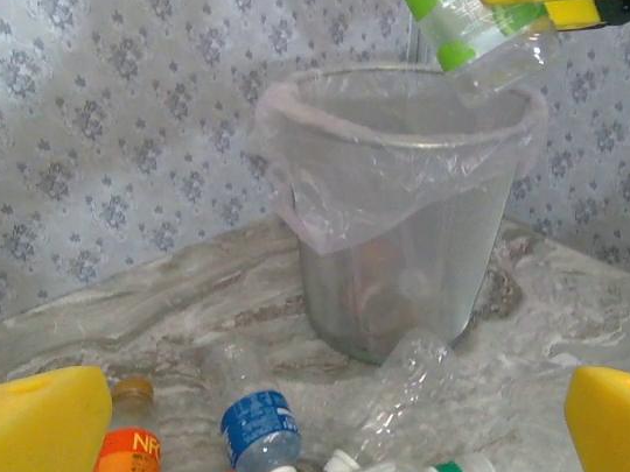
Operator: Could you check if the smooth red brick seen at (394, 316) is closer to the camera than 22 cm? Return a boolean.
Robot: There isn't a smooth red brick in this view.
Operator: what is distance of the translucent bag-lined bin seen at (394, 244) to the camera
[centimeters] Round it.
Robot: That's 42 cm.
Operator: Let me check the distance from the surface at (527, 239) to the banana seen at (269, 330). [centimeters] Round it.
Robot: The camera can't see the banana from here.
